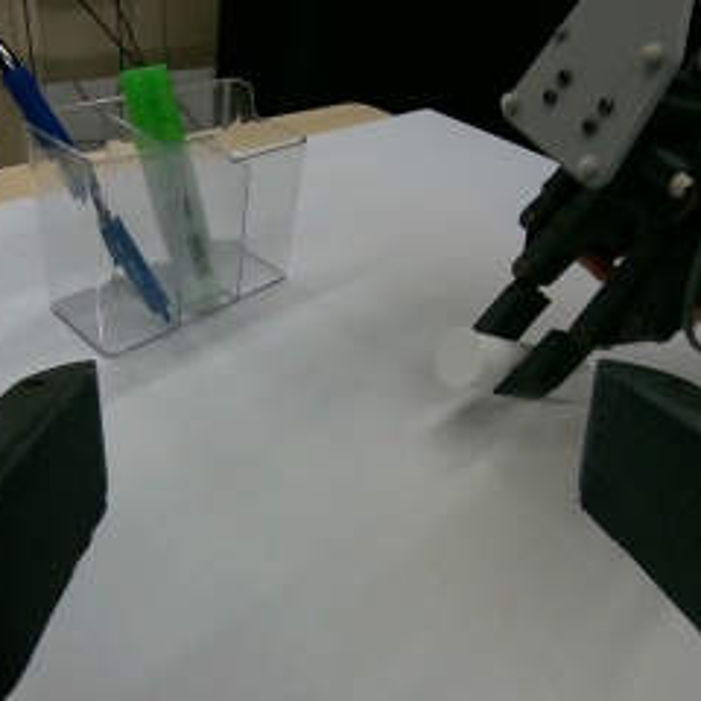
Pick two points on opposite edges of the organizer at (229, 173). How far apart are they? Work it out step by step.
Real size ≈ 13.2 cm
Opposite edges: (38, 238), (295, 194)
Size in the image = sqrt((295 - 38)^2 + (238 - 194)^2) = 261 px
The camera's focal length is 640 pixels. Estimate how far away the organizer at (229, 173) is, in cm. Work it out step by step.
Distance from the camera = focal length * real size / size in the image = 640 * 13.2 / 261 = 32.4 cm
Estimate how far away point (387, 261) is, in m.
0.416
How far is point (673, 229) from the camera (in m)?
0.226
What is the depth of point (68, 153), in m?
0.256
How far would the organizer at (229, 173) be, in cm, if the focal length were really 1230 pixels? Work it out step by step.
Distance from the camera = focal length * real size / size in the image = 1230 * 13.2 / 261 = 62.2 cm
